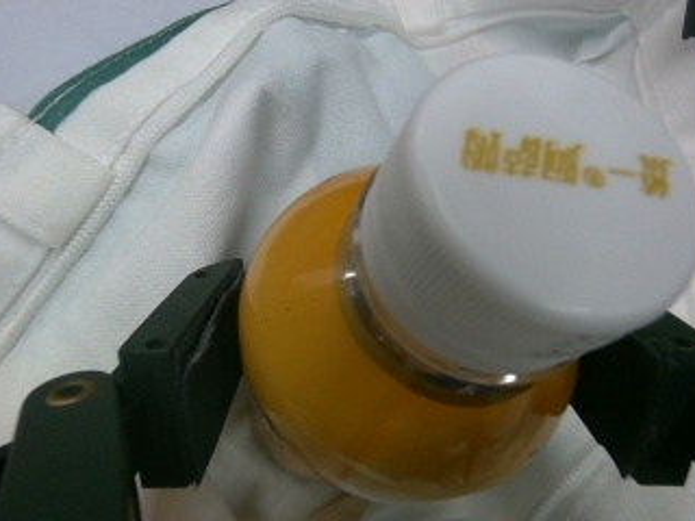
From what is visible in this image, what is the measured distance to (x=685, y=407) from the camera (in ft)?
0.218

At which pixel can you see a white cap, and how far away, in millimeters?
(528, 205), 41 millimeters

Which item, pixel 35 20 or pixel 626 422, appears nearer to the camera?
pixel 626 422

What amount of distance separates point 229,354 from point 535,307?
0.061m

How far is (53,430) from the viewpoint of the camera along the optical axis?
0.057 meters

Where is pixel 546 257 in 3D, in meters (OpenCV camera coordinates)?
(0.016, 0.000, 0.037)

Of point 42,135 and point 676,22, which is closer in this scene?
point 42,135

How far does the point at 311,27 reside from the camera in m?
0.143

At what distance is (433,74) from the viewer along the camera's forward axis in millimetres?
208

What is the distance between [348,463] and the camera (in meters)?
0.061

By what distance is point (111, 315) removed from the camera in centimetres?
10.8

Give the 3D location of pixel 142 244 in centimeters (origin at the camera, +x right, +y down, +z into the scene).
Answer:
(-4.8, -0.4, 11.1)

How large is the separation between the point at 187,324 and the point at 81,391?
16mm

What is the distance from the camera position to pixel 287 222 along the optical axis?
0.230ft

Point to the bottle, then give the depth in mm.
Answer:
(400, 359), 52 mm

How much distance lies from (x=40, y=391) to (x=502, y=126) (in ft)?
0.220

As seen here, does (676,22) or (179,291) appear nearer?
(179,291)

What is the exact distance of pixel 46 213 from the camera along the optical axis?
0.113 meters
